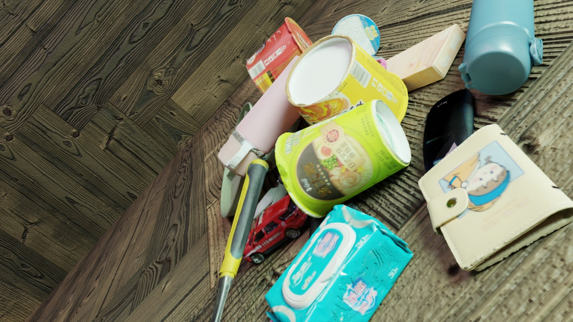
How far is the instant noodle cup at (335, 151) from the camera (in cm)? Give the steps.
Edge pixels: (285, 188), (397, 119)
True span across the view ≈ 15.0 cm
Span in the image = √((397 − 285)² + (188 − 119)²) = 132 px
Focal length ≈ 410 px
Depth = focal length × true span / span in the image = 410 × 15.0 / 132 = 46.6 cm
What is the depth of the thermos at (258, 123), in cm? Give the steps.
Edge pixels: (298, 58), (217, 156)
True span across the view ≈ 19.3 cm
Span in the image = √((298 − 217)² + (156 − 58)²) = 127 px
Depth = focal length × true span / span in the image = 410 × 19.3 / 127 = 62.3 cm
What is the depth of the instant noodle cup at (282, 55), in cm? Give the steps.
Edge pixels: (301, 28), (251, 78)
True span across the view ≈ 12.9 cm
Span in the image = √((301 − 251)² + (78 − 28)²) = 71 px
Depth = focal length × true span / span in the image = 410 × 12.9 / 71 = 74.5 cm
